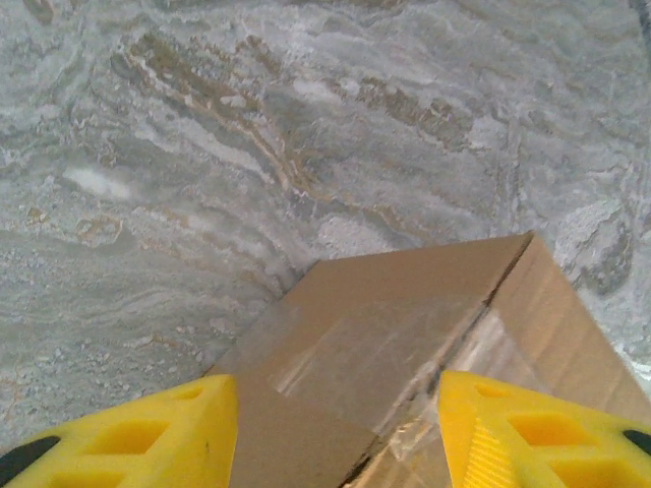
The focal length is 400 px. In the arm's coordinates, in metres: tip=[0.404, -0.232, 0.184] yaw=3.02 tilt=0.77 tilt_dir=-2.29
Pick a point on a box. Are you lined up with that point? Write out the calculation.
Box: pixel (338, 370)
Going straight down, the gripper lands at: (205, 345)
Offset right in the picture ≈ 0.023 m
Offset up in the picture ≈ 0.000 m
Picture right, in the arm's axes = (cos(yaw), sin(yaw)) = (cos(3.02), sin(3.02)) = (-0.993, 0.121)
Picture up, in the arm's axes = (-sin(yaw), cos(yaw)) = (-0.121, -0.993)
Move = offset right · picture right + offset up · picture up = 0.023 · (-0.993, 0.121) + 0.000 · (-0.121, -0.993) = (-0.023, 0.003) m
New position = tip + move = (0.404, -0.232) + (-0.023, 0.003) = (0.381, -0.229) m
Length of the move = √((-0.023)² + 0.003²) = 0.023 m
Lined up (within 0.02 m)? 0.023 ≥ 0.02, so no
